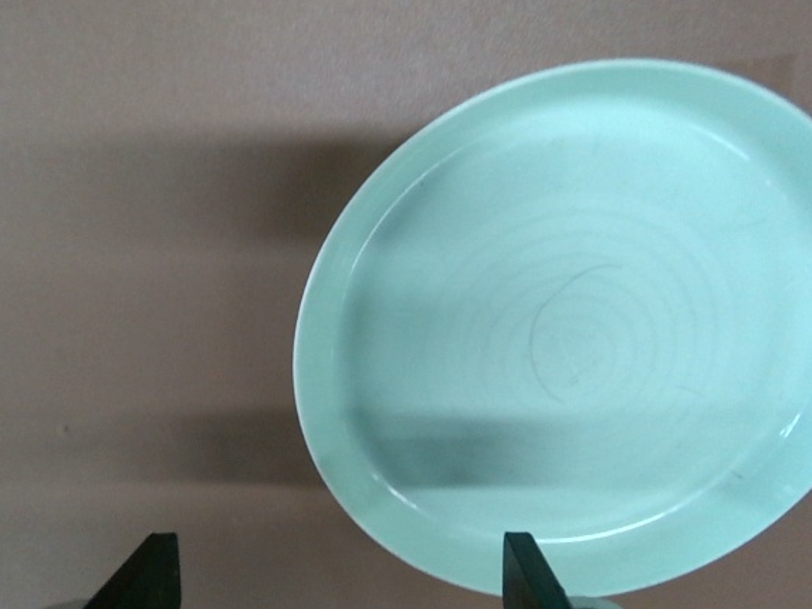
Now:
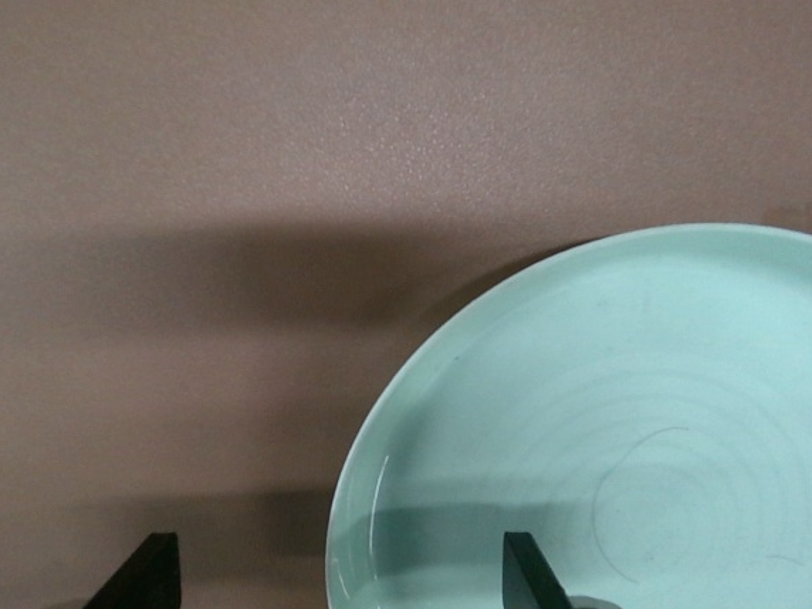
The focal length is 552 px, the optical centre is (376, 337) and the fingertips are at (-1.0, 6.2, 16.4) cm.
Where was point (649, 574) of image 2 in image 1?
[574, 395]
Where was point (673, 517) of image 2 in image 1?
[599, 345]
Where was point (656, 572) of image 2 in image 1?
[580, 394]
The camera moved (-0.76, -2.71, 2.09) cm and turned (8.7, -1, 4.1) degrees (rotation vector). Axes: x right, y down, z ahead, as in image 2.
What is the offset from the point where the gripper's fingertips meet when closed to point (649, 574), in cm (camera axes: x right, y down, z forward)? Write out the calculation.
Same point in image 1: (574, 395)
Lens distortion: small
Corrected for the turn = (574, 395) rotated by (-8.7, 1, -4.1) degrees = (597, 467)
Shift in y = 467 - 574 = -107 px
Pixels from centre = 467 - 337 = 130 px
Depth = (focal length * move down - pixels from centre * move ahead) / shift = (552 * (-2.71) - 130 * 2.09) / (-107) = (-1495.92 - 271.7) / (-107) = -1767.62 / (-107) = 16.5 cm
Right of the camera: about 8.3 cm
Down from the camera: about 7.2 cm
From the fingertips = (right, down, depth) - fingertips = (8.3, 7.2, 16.5) - (-1.0, 6.2, 16.4) = (9.3, 1.0, 0.1) cm
Between the fingers? no
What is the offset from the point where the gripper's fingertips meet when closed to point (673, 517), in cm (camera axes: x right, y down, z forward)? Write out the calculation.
Same point in image 1: (599, 345)
Lens distortion: small
Corrected for the turn = (599, 345) rotated by (-8.7, 1, -4.1) degrees = (616, 413)
Shift in y = 413 - 517 = -104 px
Pixels from centre = 413 - 337 = 76 px
Depth = (focal length * move down - pixels from centre * move ahead) / shift = (552 * (-2.71) - 76 * 2.09) / (-104) = (-1495.92 - 158.84) / (-104) = -1654.76 / (-104) = 15.9 cm
Right of the camera = (x - centre x) * depth / focal length = (673 - 376) * 15.9 / 552 = 8.6 cm
Down from the camera = (y - centre y) * depth / focal length = (517 - 337) * 15.9 / 552 = 5.2 cm
From the fingertips = (right, down, depth) - fingertips = (8.6, 5.2, 15.9) - (-1.0, 6.2, 16.4) = (9.6, -1.0, -0.5) cm
Between the fingers? no
